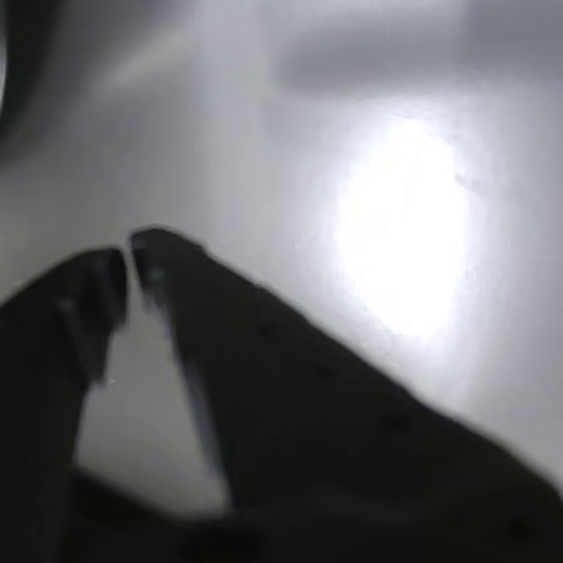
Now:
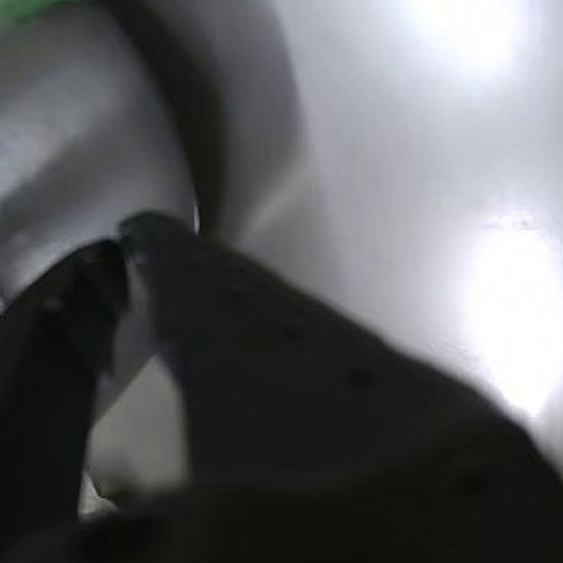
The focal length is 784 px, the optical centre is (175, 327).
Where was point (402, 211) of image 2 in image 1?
[320, 119]
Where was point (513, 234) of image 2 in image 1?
[487, 199]
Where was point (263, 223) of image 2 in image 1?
[113, 92]
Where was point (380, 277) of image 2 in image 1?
[267, 204]
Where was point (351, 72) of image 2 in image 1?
out of view
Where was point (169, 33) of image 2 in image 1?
out of view
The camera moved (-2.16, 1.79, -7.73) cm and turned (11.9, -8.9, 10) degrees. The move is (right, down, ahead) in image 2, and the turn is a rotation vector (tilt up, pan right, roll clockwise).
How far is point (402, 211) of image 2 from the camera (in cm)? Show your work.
Match in image 1: (320, 119)
Lens distortion: too large to triangulate
Depth by eye ≈ 21.6 cm
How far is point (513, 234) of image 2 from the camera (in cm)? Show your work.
Match in image 1: (487, 199)
Lens distortion: too large to triangulate
Depth by eye ≈ 19.8 cm
